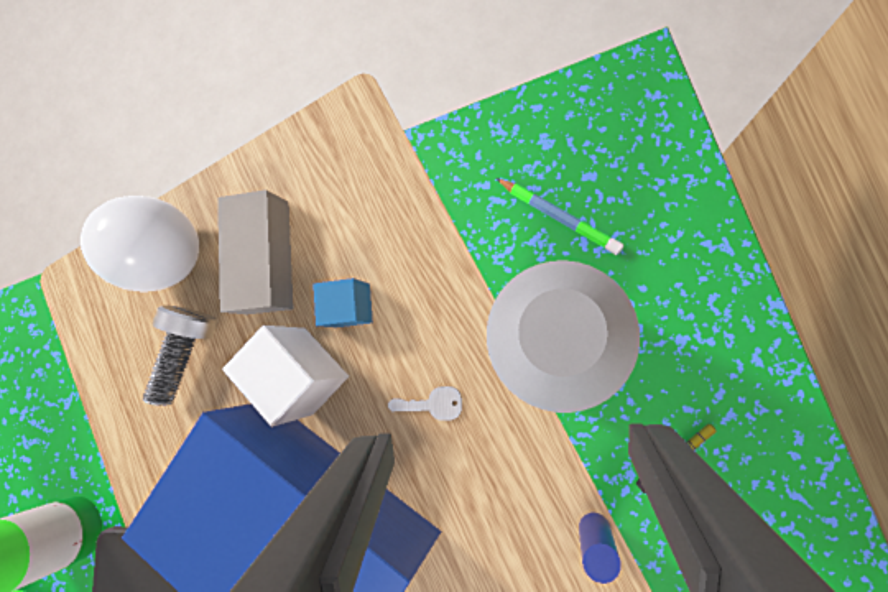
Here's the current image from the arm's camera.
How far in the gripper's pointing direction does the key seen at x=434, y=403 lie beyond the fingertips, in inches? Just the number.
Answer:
8.0
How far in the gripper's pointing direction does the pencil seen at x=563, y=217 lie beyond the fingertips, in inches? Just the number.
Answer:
9.3
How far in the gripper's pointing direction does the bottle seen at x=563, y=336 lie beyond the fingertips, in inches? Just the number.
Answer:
2.9
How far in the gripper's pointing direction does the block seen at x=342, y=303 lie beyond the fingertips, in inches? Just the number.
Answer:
8.3
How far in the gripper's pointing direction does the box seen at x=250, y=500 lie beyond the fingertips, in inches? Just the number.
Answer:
5.3
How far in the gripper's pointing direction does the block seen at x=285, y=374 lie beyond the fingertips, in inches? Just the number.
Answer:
7.0
